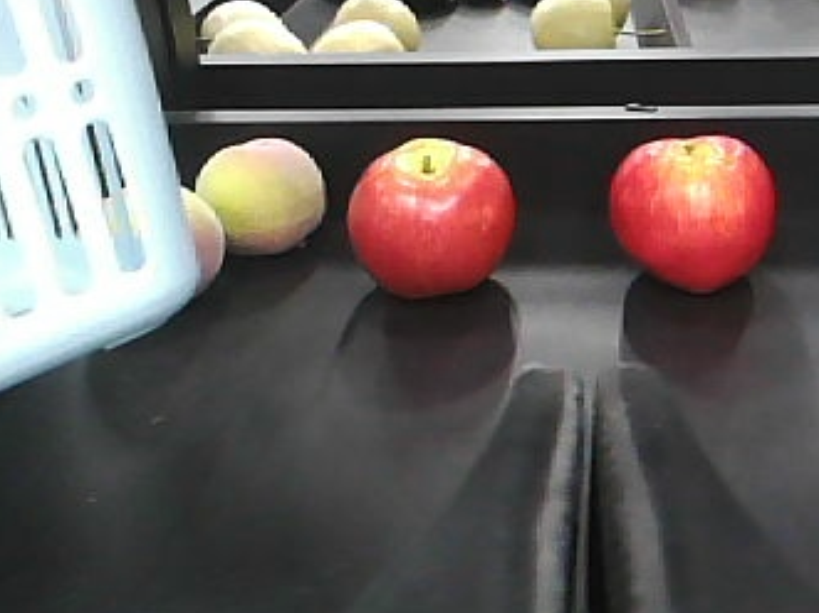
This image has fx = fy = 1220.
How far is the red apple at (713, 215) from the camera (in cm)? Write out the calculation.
Physical span ~ 9.6 cm
Edge pixels: (612, 215), (775, 215)
Span in the image = 775 - 612 = 163 px
Depth = focal length * physical span / span in the image = 1220 * 9.6 / 163 = 71.9 cm
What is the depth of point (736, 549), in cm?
8.4
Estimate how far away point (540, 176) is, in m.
0.83
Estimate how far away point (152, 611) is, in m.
0.50
